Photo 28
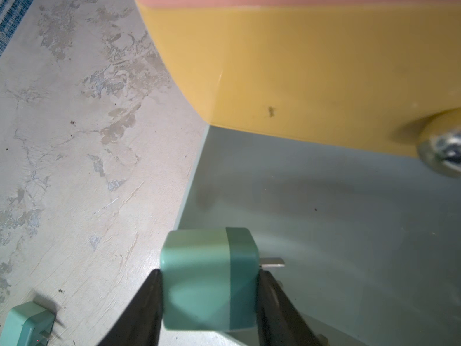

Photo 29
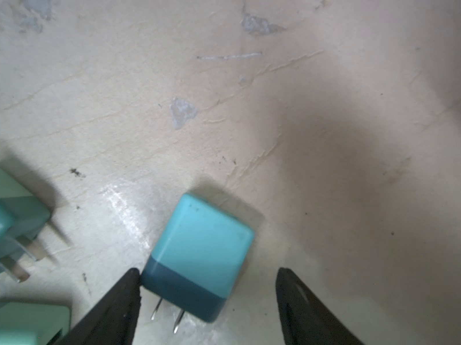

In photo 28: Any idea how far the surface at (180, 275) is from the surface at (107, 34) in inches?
14.6
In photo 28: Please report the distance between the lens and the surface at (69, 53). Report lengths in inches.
11.9
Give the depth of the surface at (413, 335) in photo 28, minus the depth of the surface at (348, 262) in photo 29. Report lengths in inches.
2.0
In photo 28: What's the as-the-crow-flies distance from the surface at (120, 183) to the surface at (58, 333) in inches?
7.3
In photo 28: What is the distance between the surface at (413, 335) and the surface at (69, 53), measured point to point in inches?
21.1
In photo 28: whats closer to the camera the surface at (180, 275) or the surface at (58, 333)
surface at (180, 275)
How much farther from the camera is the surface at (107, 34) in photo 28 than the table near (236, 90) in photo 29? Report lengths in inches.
6.8
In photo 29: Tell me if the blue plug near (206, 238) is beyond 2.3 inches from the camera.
yes
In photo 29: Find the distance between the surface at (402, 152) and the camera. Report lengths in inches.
5.3
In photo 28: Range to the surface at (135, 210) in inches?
9.3
